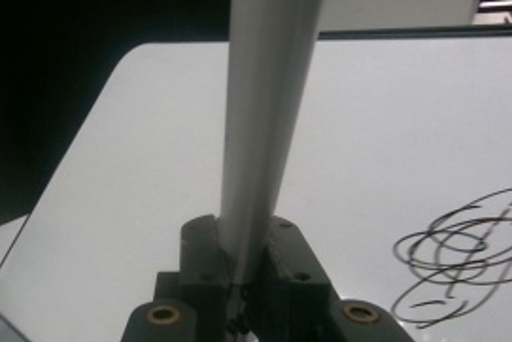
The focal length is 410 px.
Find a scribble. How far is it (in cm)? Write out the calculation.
Position in the image: (477, 246)
Opposite edges: (454, 211), (493, 293)
Apparent size = √((493 − 454)² + (293 − 211)²) = 91 px
True size ≈ 4.3 cm
Distance = focal length × true size / apparent size = 410 × 4.3 / 91 = 19.4 cm
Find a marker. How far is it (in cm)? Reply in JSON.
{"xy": [267, 121], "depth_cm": 6.7}
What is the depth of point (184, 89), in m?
0.353
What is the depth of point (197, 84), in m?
0.347
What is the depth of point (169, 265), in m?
0.285
